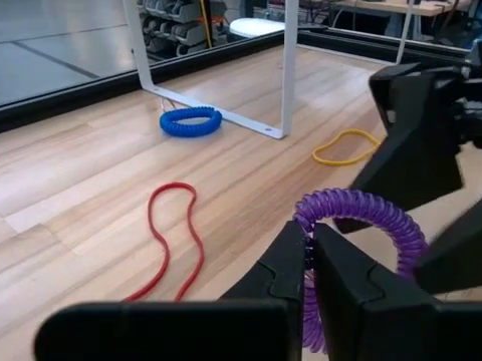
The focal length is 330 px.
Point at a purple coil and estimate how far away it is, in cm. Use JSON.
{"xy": [337, 204], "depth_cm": 10.7}
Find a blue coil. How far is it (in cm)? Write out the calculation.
Position in the image: (186, 130)
Edge pixels: (160, 125), (221, 119)
Span in pixels = √((221 − 160)² + (125 − 119)²) = 61 px
Real span ≈ 5.7 cm
Distance from the camera = focal length × real span ÷ span in pixels = 330 × 5.7 ÷ 61 = 30.8 cm
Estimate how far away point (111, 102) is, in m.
0.364
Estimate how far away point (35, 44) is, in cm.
349.8
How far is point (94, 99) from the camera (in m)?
0.359
